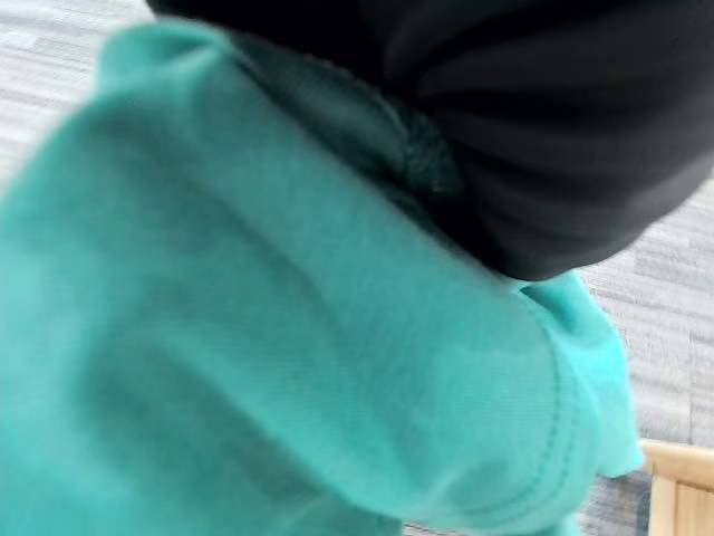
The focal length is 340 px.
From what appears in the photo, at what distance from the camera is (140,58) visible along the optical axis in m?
0.066

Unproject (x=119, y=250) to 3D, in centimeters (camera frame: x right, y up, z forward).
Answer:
(-4.7, 0.5, 6.4)

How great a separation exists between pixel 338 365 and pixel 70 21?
139.7cm

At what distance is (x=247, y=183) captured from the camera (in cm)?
6.5

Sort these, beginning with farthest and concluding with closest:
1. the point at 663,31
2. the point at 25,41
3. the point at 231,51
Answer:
the point at 25,41
the point at 231,51
the point at 663,31

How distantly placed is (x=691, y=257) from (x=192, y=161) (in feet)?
3.227

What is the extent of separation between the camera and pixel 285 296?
0.223 ft

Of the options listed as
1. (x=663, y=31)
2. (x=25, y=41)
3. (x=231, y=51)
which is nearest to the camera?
(x=663, y=31)

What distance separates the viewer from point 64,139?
6.1 cm

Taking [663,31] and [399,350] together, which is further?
[399,350]

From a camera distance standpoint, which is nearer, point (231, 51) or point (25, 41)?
point (231, 51)

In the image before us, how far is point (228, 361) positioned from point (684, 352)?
883 mm

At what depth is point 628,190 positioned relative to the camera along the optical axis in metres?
0.063

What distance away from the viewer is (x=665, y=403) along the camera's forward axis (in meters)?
0.623

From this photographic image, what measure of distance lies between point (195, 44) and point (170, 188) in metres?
0.028

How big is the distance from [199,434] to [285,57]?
0.076 meters

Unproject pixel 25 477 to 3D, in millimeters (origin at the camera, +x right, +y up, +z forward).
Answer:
(-69, -40, 67)

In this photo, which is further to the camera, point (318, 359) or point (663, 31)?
point (318, 359)

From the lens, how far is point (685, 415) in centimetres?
61.3

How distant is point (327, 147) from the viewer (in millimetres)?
66

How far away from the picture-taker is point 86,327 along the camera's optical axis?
0.064 metres

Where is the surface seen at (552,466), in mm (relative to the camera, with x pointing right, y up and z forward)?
(41, -41, 74)

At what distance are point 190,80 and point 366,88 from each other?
3.2cm
